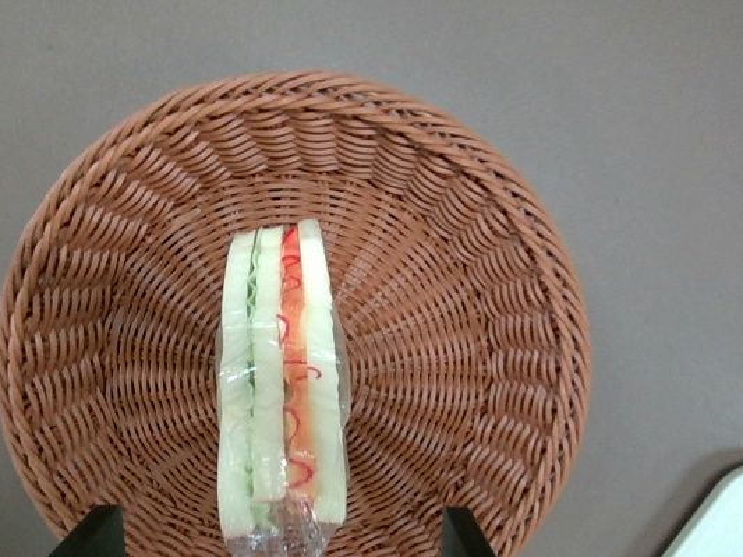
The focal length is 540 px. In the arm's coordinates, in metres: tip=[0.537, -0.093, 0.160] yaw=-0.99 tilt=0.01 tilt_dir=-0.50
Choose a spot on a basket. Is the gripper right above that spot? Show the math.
Basket: at (463, 320)
Going straight down, the gripper lands at: (293, 465)
Offset right in the image ≈ 0.091 m
Offset up in the image ≈ 0.040 m
Image right, in the arm's axes = (cos(yaw), sin(yaw)) = (cos(-0.99), sin(-0.99)) = (0.549, -0.836)
Image up, in the arm's axes = (-sin(yaw), cos(yaw)) = (0.836, 0.549)
Move = offset right × image right + offset up × image up = 0.091 × (0.549, -0.836) + 0.040 × (0.836, 0.549) = (0.083, -0.054) m
Target = tip + move = (0.537, -0.093) + (0.083, -0.054) = (0.620, -0.147) m
Distance to move = √(0.083² + (-0.054)²) = 0.099 m
Lined up (within 0.02 m)? 0.099 ≥ 0.02, so no
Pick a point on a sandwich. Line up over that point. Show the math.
Sandwich: at (279, 377)
Going straight down, the gripper lands at: (293, 465)
Offset right in the image ≈ -0.006 m
Offset up in the image ≈ 0.028 m
Image right, in the arm's axes = (cos(yaw), sin(yaw)) = (cos(-0.99), sin(-0.99)) = (0.549, -0.836)
Image up, in the arm's axes = (-sin(yaw), cos(yaw)) = (0.836, 0.549)
Move = offset right × image right + offset up × image up = -0.006 × (0.549, -0.836) + 0.028 × (0.836, 0.549) = (0.020, 0.020) m
Target = tip + move = (0.537, -0.093) + (0.020, 0.020) = (0.557, -0.073) m
Distance to move = √(0.020² + 0.020²) = 0.028 m
Lined up already (within 0.02 m)? 0.028 ≥ 0.02, so no
